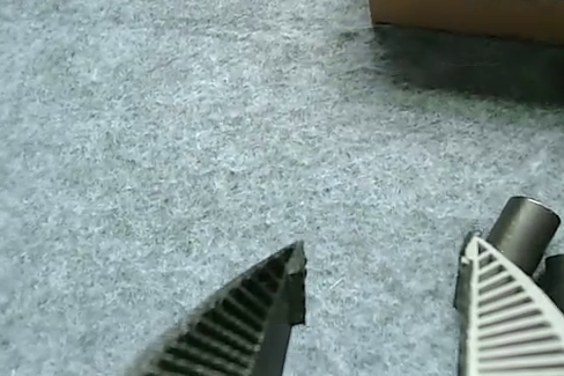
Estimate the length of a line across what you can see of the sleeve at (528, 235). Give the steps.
Physical span ~ 1.7 cm
Opposite edges: (499, 217), (547, 246)
Apparent span = sqrt((547 - 499)**2 + (246 - 217)**2) = 56 px
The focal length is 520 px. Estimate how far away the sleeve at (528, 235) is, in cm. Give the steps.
Distance from the camera = focal length * physical span / apparent span = 520 * 1.7 / 56 = 15.8 cm
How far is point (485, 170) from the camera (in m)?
0.186
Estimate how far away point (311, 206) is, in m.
0.192
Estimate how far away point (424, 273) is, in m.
0.177
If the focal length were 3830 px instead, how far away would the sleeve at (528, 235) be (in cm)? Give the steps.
Distance from the camera = focal length * physical span / apparent span = 3830 * 1.7 / 56 = 116.3 cm
